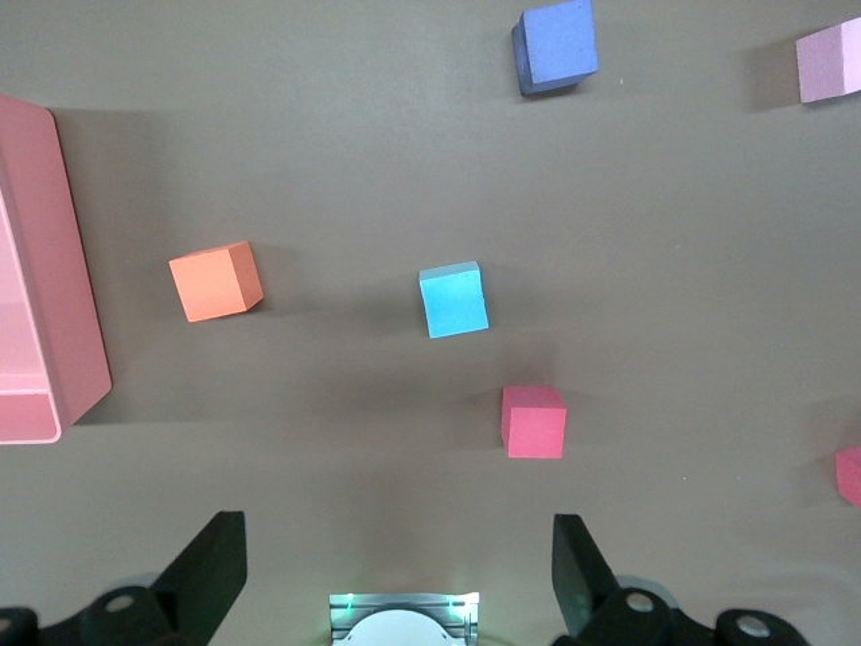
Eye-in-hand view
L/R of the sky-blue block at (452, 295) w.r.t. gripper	Right.
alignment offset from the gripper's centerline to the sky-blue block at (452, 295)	1.1 inches to the right, 2.5 inches up.
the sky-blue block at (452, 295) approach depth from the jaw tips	13.6 inches.
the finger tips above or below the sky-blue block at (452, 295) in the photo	Below.
